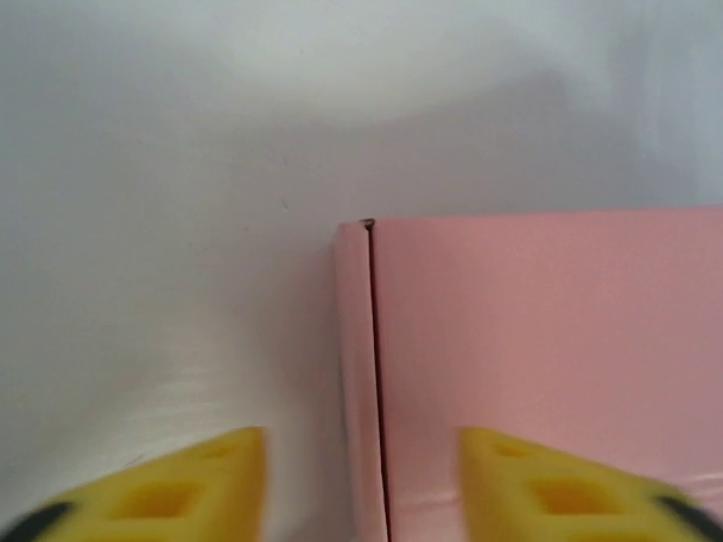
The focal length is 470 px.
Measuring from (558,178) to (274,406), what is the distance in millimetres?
172

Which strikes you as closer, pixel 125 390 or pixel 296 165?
pixel 125 390

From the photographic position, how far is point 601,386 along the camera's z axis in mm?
137

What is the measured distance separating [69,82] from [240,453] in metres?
0.082

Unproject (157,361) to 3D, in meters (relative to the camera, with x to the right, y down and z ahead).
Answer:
(-0.046, 0.021, 0.105)

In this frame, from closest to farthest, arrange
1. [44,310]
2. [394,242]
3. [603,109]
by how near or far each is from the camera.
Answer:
1. [44,310]
2. [394,242]
3. [603,109]

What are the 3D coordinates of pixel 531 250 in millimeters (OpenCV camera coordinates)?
(47, -6, 129)

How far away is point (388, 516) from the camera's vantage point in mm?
122

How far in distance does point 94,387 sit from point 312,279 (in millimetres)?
60

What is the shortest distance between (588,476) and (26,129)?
0.385ft

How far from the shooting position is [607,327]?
13.8cm

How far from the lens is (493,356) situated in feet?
0.418

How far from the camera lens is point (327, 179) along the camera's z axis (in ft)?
0.445

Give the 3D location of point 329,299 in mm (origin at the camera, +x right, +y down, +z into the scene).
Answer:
(-9, 8, 136)

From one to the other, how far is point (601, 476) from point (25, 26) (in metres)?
0.130

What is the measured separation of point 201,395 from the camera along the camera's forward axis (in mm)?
111

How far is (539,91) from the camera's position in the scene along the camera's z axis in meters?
0.211

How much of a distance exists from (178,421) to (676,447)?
0.471 feet

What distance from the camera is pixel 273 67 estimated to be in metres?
0.125

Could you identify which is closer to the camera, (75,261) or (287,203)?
(75,261)

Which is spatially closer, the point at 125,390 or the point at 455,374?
the point at 125,390

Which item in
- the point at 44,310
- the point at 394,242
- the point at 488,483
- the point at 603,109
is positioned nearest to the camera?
the point at 488,483

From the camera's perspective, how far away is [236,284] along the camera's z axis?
11.8cm
